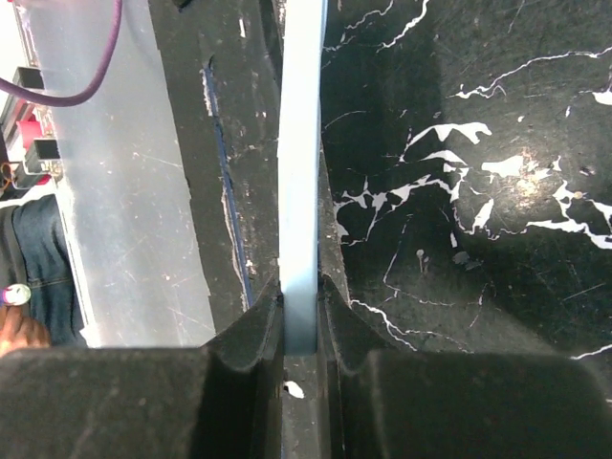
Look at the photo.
Check which of the spot at (212, 115) and the spot at (343, 214) is farther from the camera. Tell me briefly.
The spot at (212, 115), by depth.

What distance separates the spot at (212, 438) from the spot at (278, 129) in cm? A rough figure will do. Tell me briefly.
They're about 21 cm apart.

Next: depth of the spot at (522, 21) minus depth of the spot at (212, 438). Use cm. A rough figure will do. Tell me briefly.
8 cm farther.

Compute the depth of the spot at (515, 219) in camera coordinates. Use cm. A rough figure will do. Tell me briefly.
It's roughly 14 cm from the lens.

The spot at (278, 129) and the spot at (137, 446): which of them is farther from the lens? Tell me briefly.
The spot at (278, 129), by depth.

The spot at (343, 214) to the spot at (137, 446), how far in cm? A rough figure will do. Tell me briefly.
I'd say 17 cm.

